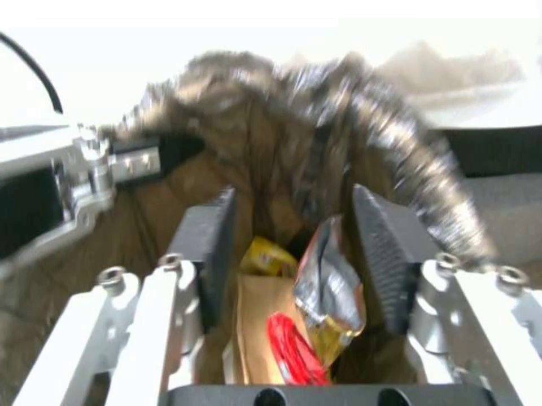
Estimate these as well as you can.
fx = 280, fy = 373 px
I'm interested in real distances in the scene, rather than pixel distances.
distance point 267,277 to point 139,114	16.5 centimeters
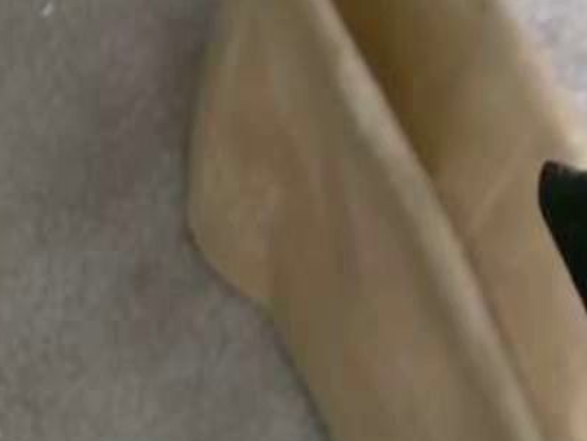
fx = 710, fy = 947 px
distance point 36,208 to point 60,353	3.0 centimeters
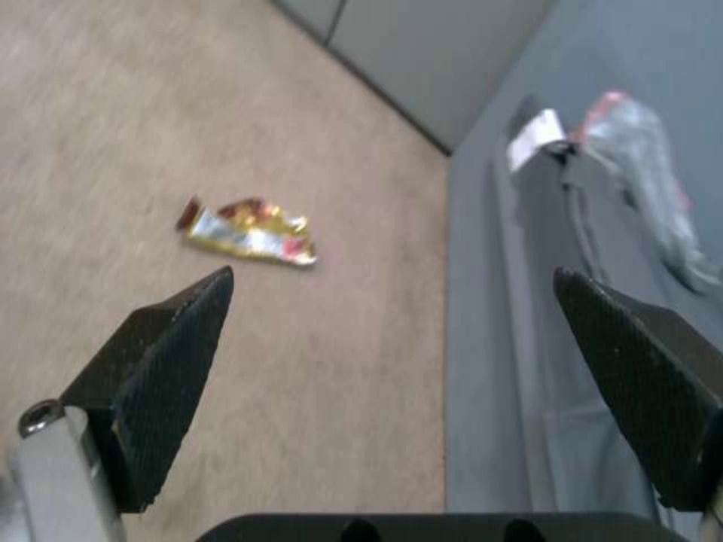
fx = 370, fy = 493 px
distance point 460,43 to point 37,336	97.8 centimeters
